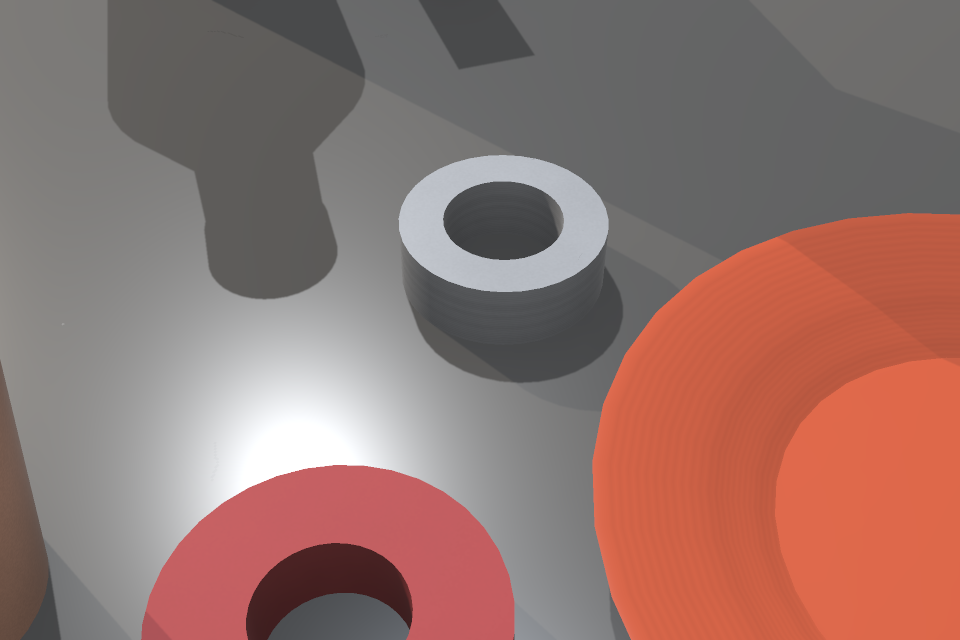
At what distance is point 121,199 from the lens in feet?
1.104

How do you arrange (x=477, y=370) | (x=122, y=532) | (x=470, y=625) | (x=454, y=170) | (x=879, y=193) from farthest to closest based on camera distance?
(x=879, y=193)
(x=454, y=170)
(x=477, y=370)
(x=122, y=532)
(x=470, y=625)

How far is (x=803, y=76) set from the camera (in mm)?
382

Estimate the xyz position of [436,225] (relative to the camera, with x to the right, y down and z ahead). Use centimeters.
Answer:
(-1.1, -2.5, 29.9)

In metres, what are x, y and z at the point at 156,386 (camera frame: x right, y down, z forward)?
(-0.081, 0.017, 0.285)

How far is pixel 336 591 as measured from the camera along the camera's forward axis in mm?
243

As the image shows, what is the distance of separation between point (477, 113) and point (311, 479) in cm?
16.5

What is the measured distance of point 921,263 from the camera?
0.298m

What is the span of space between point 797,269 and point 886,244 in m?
0.027

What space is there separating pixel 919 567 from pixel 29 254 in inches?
9.61

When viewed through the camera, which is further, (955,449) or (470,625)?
(955,449)

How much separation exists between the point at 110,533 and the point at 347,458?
5.5 cm

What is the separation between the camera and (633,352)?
0.888 feet

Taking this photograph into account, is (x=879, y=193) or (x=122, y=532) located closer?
(x=122, y=532)

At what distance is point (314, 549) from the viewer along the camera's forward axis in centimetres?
23.1

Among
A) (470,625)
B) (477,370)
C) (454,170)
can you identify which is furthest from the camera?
(454,170)

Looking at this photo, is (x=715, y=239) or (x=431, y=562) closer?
(x=431, y=562)

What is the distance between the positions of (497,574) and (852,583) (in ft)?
0.253

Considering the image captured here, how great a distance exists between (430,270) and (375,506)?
73 mm

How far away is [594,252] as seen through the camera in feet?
0.957

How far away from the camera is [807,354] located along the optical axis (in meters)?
0.281

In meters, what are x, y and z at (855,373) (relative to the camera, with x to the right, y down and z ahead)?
(0.093, 0.013, 0.282)

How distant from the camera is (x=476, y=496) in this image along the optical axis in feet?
0.858
